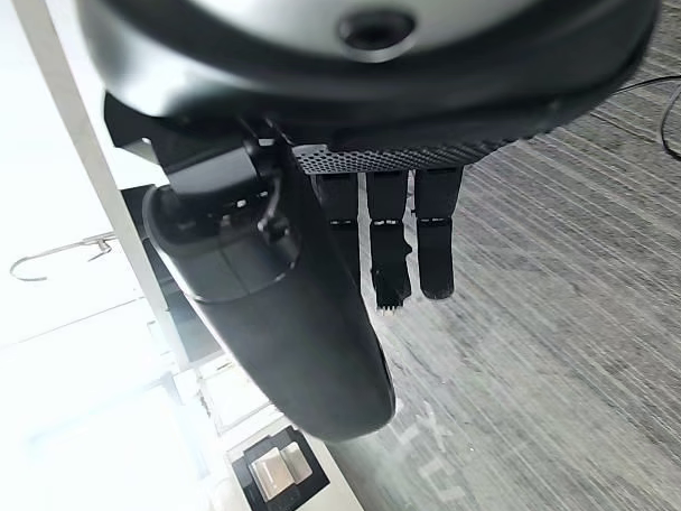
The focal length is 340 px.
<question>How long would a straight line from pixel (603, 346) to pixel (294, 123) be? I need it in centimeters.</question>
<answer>86.1 cm</answer>
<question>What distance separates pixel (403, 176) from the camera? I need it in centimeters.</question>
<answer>14.2 cm</answer>
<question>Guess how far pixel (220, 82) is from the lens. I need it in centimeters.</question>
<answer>5.1 cm</answer>
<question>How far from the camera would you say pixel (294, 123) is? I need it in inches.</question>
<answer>2.4 in</answer>
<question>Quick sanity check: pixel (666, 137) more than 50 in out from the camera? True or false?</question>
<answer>false</answer>
